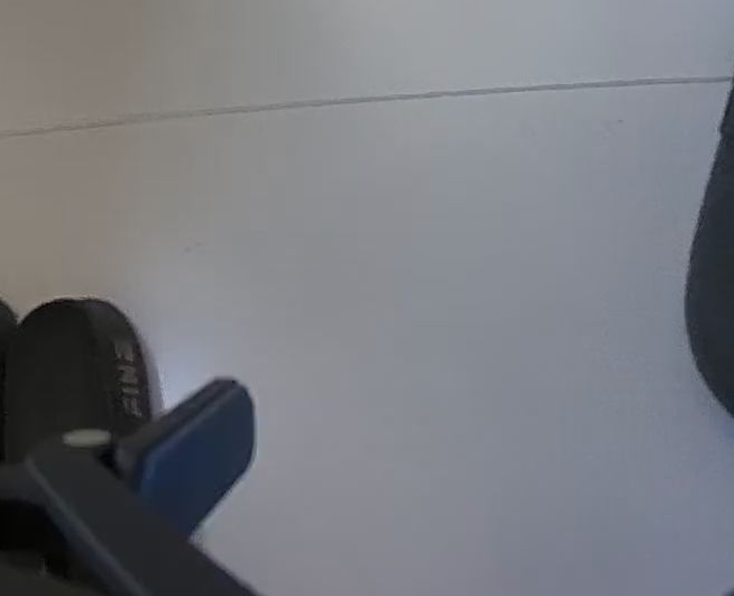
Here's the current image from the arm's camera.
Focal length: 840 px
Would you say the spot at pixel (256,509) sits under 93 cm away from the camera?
Yes
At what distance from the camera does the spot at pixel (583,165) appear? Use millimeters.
483
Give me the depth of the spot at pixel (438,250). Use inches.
19.4
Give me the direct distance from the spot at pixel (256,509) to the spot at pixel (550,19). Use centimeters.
36.2
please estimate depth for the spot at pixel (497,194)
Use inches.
19.4
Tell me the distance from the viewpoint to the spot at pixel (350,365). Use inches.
19.1
